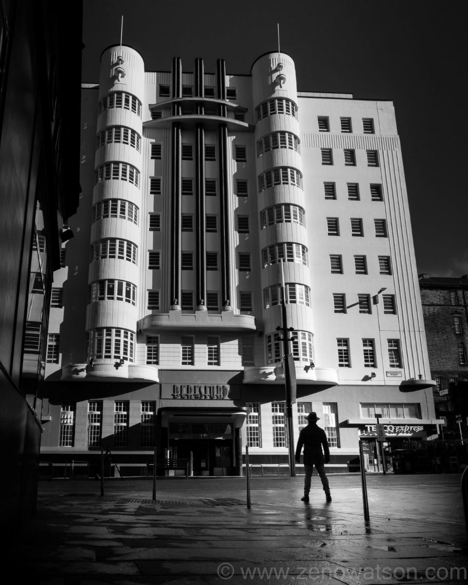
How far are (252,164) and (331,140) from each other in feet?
24.5

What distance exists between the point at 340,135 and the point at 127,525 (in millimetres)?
46733

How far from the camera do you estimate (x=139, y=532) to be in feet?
21.9

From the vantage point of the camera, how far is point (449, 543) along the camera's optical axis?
5.56 metres

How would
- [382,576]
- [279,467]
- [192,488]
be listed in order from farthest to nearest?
[279,467]
[192,488]
[382,576]

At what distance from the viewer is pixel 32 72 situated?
6.27 m

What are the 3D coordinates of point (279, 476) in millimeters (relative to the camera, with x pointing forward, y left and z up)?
(35906, -2797, -11441)

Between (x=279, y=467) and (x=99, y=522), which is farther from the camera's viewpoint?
(x=279, y=467)

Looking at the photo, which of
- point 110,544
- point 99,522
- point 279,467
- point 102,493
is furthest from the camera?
point 279,467

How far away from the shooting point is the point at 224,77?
1950 inches

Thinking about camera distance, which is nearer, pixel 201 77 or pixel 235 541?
pixel 235 541

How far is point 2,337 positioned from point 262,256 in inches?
1577

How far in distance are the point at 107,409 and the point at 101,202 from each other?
50.1 feet

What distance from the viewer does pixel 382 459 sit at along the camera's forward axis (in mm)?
34469

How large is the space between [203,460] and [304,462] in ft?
97.4

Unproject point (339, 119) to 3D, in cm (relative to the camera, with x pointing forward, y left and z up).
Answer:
(5062, -920, 1511)

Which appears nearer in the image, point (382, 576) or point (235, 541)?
point (382, 576)

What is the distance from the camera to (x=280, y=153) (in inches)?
1806

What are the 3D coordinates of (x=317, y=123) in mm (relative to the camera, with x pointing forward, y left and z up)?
(50219, -7230, 14714)

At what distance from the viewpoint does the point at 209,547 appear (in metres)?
5.45

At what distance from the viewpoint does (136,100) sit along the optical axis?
154 feet

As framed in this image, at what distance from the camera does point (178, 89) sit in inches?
1914

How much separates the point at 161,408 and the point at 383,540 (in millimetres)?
35846
